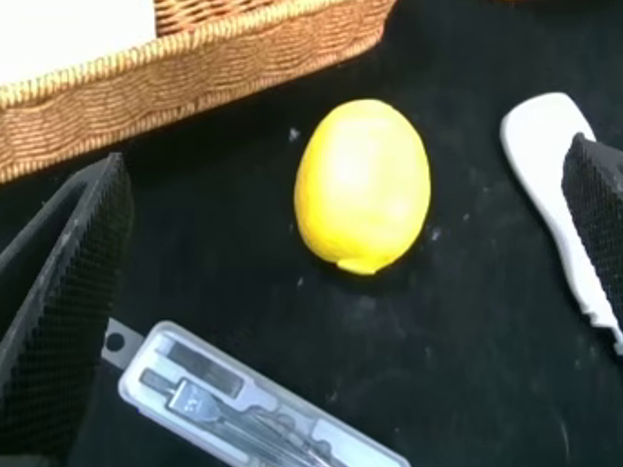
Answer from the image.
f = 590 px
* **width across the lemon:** 6.0 cm
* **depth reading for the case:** 24.2 cm
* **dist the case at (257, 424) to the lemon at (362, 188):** 10.7 cm
